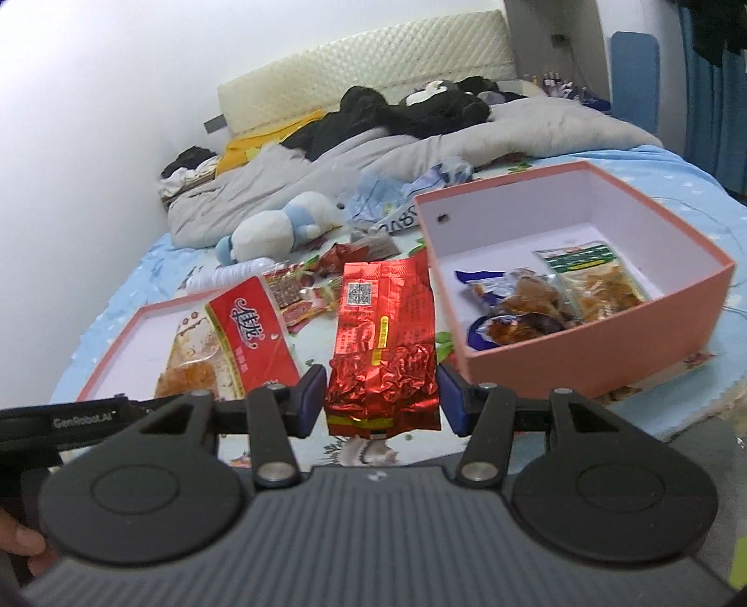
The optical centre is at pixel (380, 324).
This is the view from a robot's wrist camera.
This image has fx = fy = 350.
Estimate the offset from the camera to the red foil packet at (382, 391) in inches, expressed along x right, y down, z forward.
0.1, 1.6, 5.2
